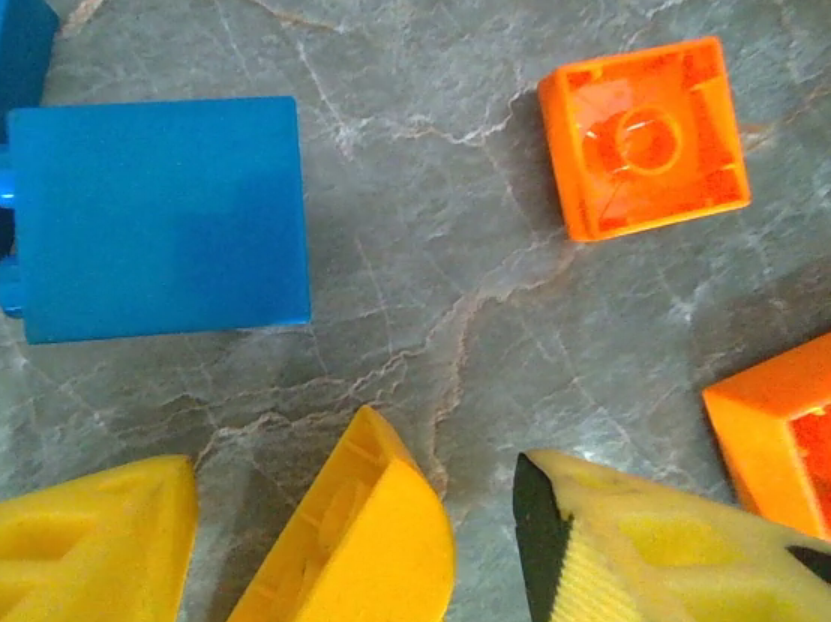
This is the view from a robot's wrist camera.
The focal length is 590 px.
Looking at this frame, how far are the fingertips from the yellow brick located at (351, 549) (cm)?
1.2 centimeters
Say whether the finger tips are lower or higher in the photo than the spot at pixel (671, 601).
higher
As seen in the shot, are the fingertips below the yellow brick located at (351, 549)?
no
